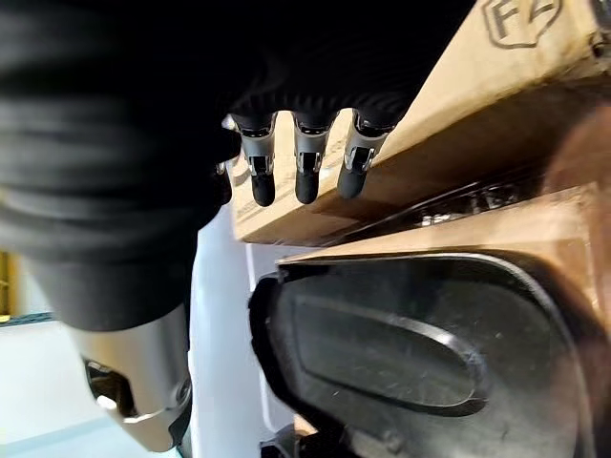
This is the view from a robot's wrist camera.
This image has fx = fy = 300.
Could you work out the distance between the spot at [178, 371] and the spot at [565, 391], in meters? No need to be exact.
~0.15 m
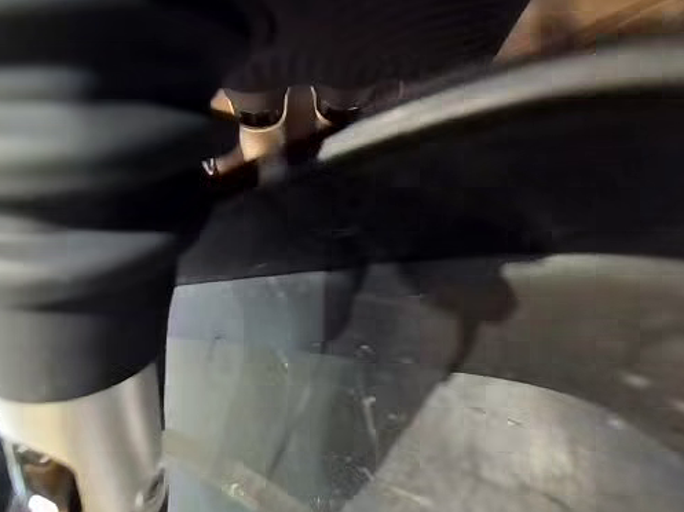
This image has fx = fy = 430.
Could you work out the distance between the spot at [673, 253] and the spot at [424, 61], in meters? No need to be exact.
~0.05 m
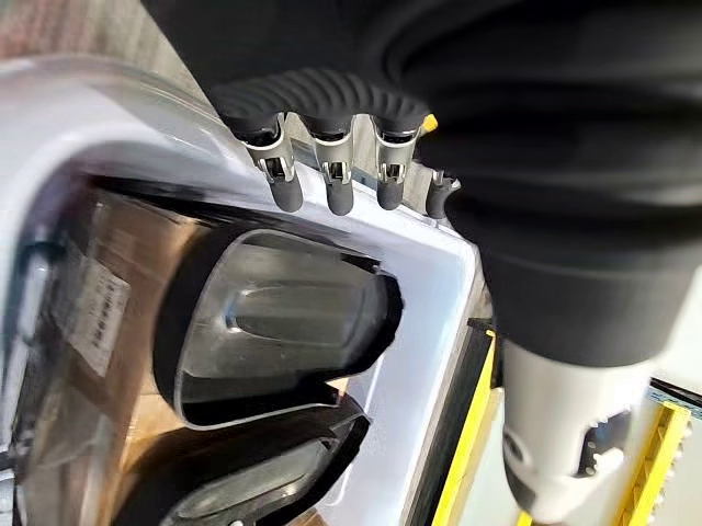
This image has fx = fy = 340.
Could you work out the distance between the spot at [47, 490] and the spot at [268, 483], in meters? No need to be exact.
~0.16 m
